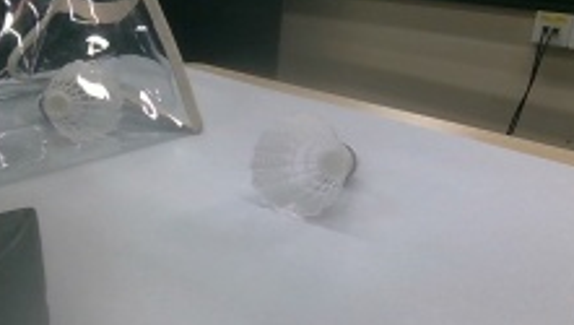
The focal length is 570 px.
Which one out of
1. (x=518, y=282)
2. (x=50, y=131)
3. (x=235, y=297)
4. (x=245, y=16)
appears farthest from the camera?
(x=245, y=16)

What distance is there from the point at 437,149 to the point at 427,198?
9.6 cm

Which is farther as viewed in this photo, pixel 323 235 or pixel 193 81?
pixel 193 81

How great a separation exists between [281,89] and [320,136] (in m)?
0.337

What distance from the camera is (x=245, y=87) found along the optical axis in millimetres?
617

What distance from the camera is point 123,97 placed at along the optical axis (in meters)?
0.434

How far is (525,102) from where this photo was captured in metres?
1.309

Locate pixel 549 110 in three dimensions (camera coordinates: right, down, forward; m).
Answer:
(0.581, -0.114, 1.280)

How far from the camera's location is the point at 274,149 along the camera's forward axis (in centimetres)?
34.2

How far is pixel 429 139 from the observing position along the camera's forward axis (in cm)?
47.9

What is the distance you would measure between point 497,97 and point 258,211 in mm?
1140

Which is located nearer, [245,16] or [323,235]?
[323,235]

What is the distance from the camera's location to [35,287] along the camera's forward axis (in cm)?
7.4

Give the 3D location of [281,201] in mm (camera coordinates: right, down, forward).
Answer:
(-3, 24, 347)

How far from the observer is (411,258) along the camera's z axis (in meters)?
0.298

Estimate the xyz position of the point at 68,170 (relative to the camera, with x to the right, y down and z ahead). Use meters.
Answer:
(-0.152, 0.006, 0.387)

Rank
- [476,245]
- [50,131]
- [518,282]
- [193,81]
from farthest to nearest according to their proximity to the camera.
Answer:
[193,81]
[50,131]
[476,245]
[518,282]

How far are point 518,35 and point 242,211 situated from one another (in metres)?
1.132

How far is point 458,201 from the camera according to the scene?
0.368m

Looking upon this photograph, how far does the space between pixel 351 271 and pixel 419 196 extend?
10.9 cm

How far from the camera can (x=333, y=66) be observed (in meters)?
1.611

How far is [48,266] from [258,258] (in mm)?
105

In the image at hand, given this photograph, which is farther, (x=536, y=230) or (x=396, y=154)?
(x=396, y=154)
